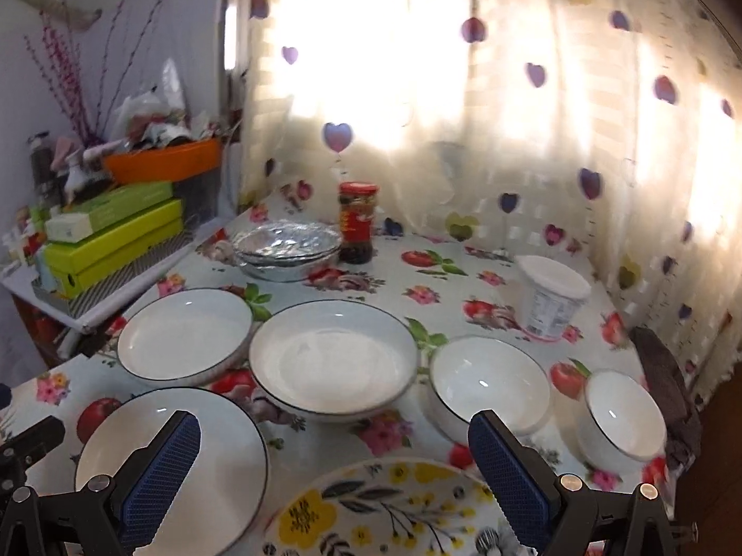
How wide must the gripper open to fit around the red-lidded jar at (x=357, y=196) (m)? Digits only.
0.054

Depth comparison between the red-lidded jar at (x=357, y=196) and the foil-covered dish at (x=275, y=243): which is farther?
foil-covered dish

